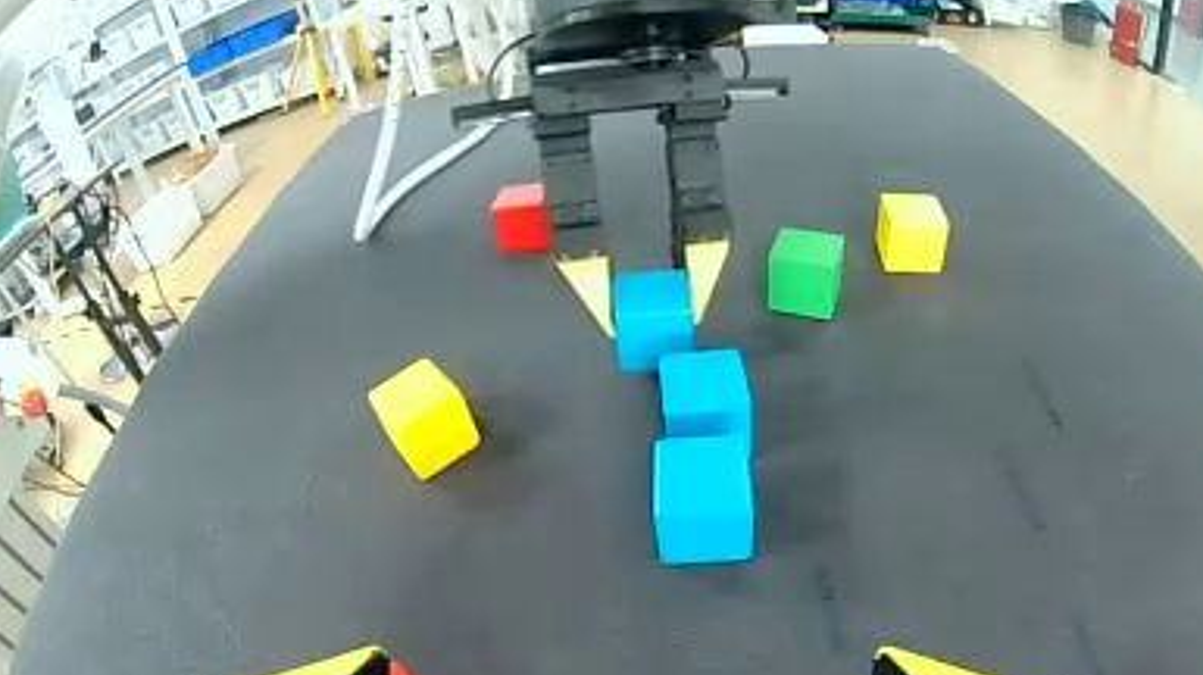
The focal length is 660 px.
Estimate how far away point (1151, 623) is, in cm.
17.1
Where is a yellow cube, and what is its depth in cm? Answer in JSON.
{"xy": [423, 410], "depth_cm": 23.9}
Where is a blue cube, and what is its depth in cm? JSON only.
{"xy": [701, 473], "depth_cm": 20.3}
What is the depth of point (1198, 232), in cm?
162.9
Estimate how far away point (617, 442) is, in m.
0.257
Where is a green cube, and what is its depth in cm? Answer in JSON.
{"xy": [804, 264], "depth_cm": 28.0}
